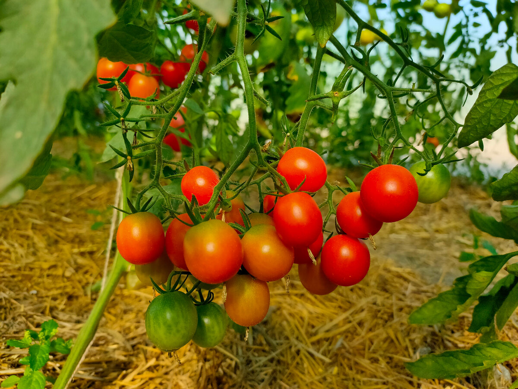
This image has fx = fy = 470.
What's the tomato at column 213, row 251's width?
(1) 1.5 cm (2) 15.1 cm (3) 3.2 cm (4) 7.0 cm
3
What's the distance to the tomato at column 213, row 251 from the camera position?
(1) 23.8 cm (2) 40.2 cm (3) 14.1 cm
1
Need to know how long the green unripe tomato at column 210, row 325 is before moving on.
(1) 2.9 cm (2) 1.8 cm
1
Check the length of the cluster of red tomatoes at column 259, row 243.
(1) 62.3 cm (2) 114.3 cm (3) 18.5 cm (4) 34.0 cm
3
In this picture, how far from the camera is the green unripe tomato at column 210, row 325?
(1) 14.8 cm (2) 30.6 cm
2
